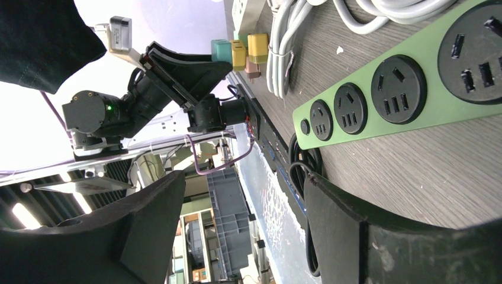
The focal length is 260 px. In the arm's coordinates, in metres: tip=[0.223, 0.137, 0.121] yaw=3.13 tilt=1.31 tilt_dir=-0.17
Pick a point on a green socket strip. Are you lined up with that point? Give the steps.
Green socket strip: at (447, 109)
Where the gripper would land if it went straight down: (409, 141)
Error right in the image: about 0.030 m
Error up in the image: about 0.051 m
Image right, in the arm's axes = (cos(yaw), sin(yaw)) = (cos(3.13), sin(3.13)) = (-1.000, 0.012)
Image up, in the arm's axes = (-sin(yaw), cos(yaw)) = (-0.012, -1.000)
Move = error right * image right + error up * image up = 0.030 * (-1.000, 0.012) + 0.051 * (-0.012, -1.000) = (-0.031, -0.051) m
Target = tip + move = (0.223, 0.137) + (-0.031, -0.051) = (0.192, 0.086) m
Distance to move = sqrt((-0.031)^2 + (-0.051)^2) = 0.060 m
Lined up (within 0.02 m)? 0.060 >= 0.02, so no
